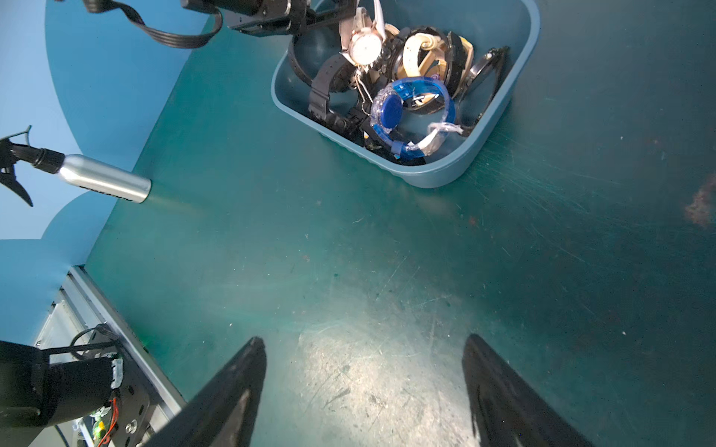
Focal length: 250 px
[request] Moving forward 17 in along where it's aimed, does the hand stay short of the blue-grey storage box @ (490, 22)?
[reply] no
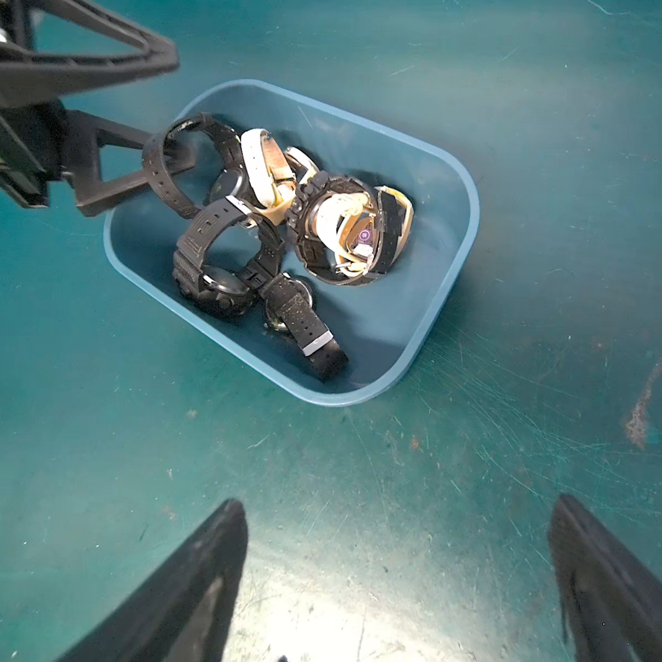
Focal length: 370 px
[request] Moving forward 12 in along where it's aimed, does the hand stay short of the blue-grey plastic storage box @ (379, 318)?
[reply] no
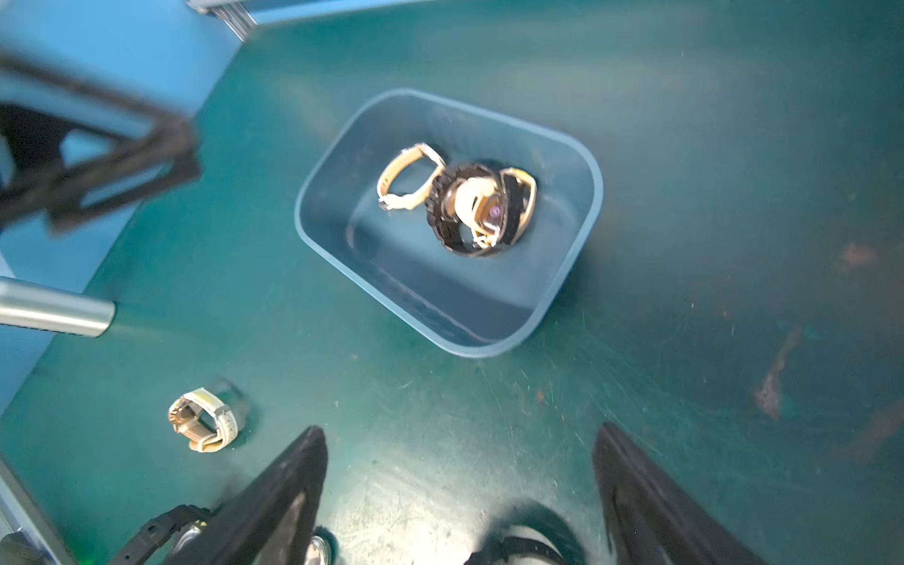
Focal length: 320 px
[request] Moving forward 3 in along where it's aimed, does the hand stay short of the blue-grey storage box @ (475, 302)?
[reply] yes
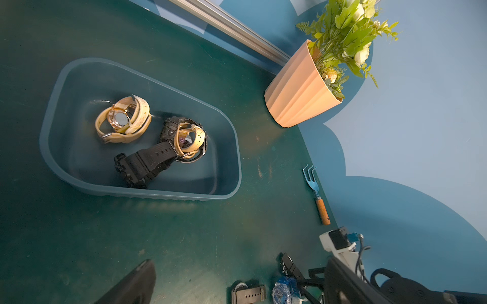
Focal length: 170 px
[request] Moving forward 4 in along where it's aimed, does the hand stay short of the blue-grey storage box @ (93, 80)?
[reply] yes
